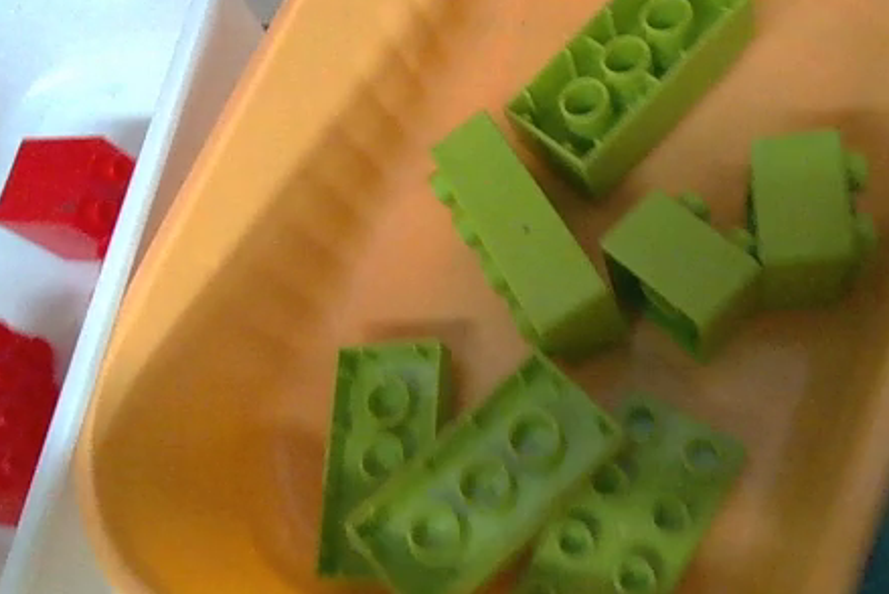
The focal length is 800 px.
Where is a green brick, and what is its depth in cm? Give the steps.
Location: (454, 515)
Edges: (386, 579), (584, 394)
Size in the image = √((584 - 386)² + (579 - 394)²) = 271 px
Physical size ≈ 6.4 cm
Depth = focal length · physical size / size in the image = 800 · 6.4 / 271 = 18.9 cm
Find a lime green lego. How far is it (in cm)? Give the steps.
Location: (675, 27)
Edges: (592, 20), (686, 112)
Size in the image = √((686 - 592)² + (112 - 20)²) = 132 px
Physical size ≈ 3.6 cm
Depth = focal length · physical size / size in the image = 800 · 3.6 / 132 = 21.8 cm
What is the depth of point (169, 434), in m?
0.202
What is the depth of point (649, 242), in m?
0.185
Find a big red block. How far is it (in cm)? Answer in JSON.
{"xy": [67, 185], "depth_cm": 25.5}
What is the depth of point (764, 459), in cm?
19.1
